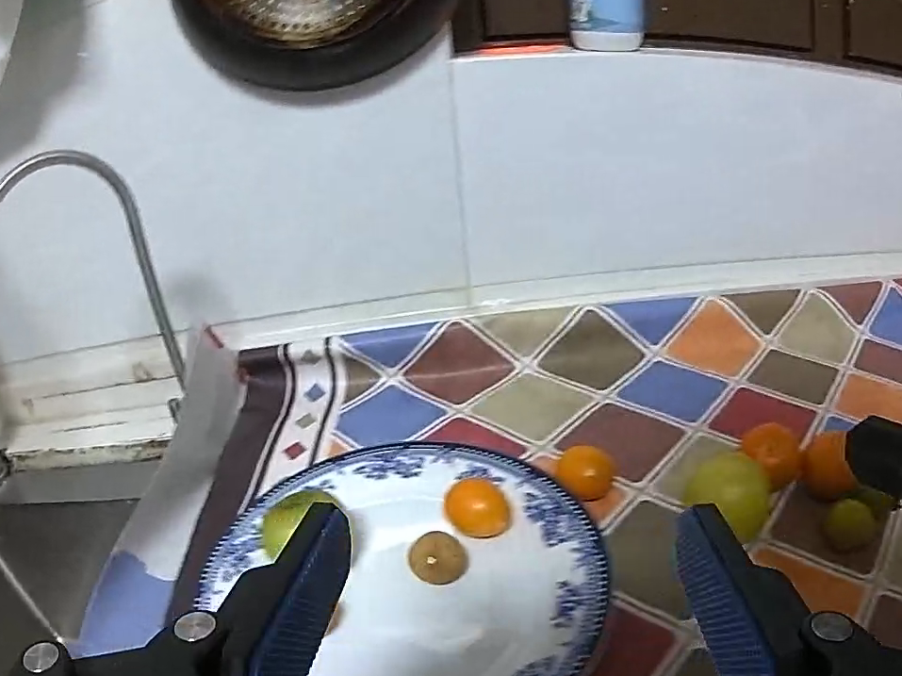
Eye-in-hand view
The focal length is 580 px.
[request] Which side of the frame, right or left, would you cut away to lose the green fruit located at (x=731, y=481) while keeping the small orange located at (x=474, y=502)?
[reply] right
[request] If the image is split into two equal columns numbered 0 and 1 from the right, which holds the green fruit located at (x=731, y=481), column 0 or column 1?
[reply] column 0
